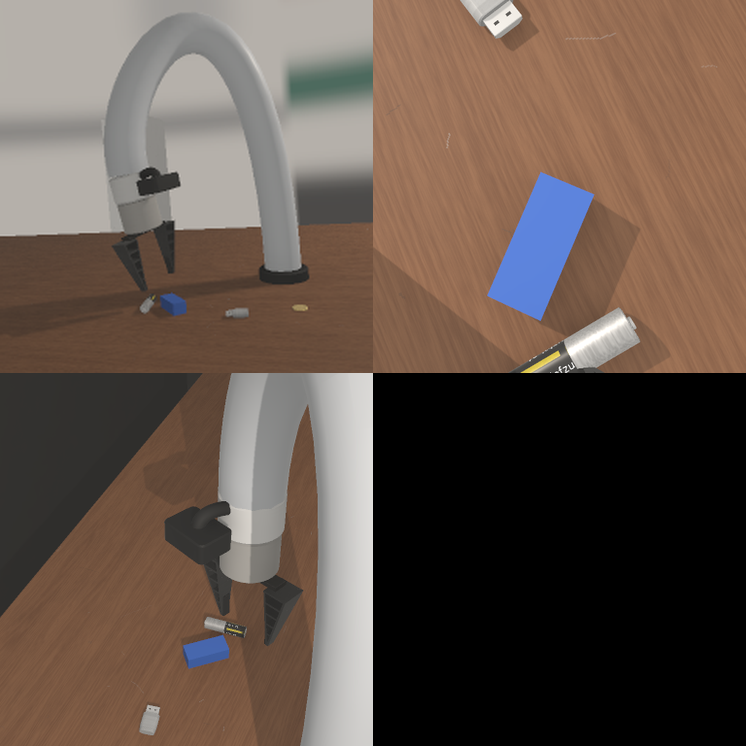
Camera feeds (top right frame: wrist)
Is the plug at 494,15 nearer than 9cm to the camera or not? No.
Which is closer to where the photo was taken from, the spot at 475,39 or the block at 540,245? block at 540,245
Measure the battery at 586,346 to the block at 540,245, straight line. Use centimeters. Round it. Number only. 4
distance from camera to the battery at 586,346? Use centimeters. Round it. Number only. 16
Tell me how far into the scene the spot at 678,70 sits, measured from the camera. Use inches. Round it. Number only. 7
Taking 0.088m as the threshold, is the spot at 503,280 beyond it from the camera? Yes.
